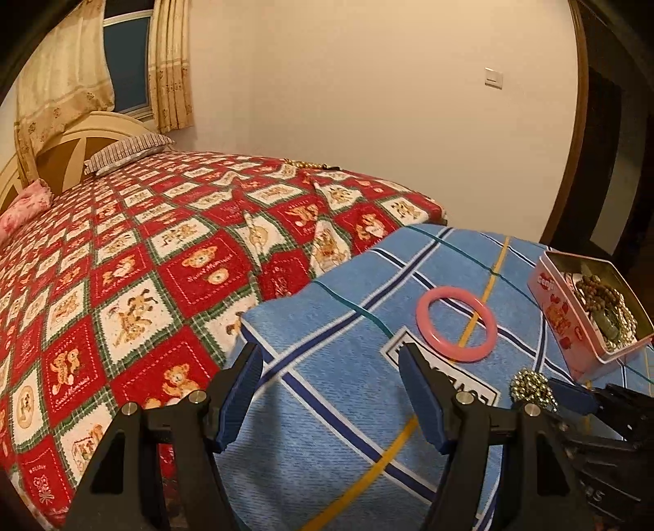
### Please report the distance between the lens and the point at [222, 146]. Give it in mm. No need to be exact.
About 1892 millimeters from the camera.

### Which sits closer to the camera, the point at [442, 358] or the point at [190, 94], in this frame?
the point at [442, 358]

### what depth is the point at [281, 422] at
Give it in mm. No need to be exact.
That's 119 millimeters.

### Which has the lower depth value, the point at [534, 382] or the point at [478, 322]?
the point at [534, 382]

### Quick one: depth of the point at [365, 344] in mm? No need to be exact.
Depth: 167 millimeters.

